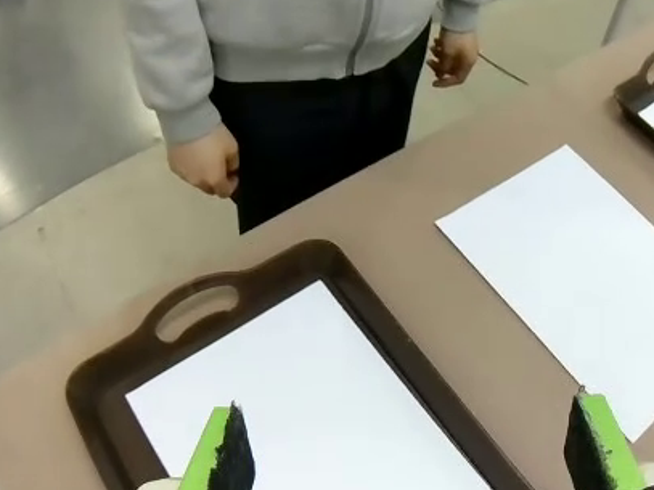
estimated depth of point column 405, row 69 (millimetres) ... 764
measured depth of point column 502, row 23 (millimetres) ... 2219
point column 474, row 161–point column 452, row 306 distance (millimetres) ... 187
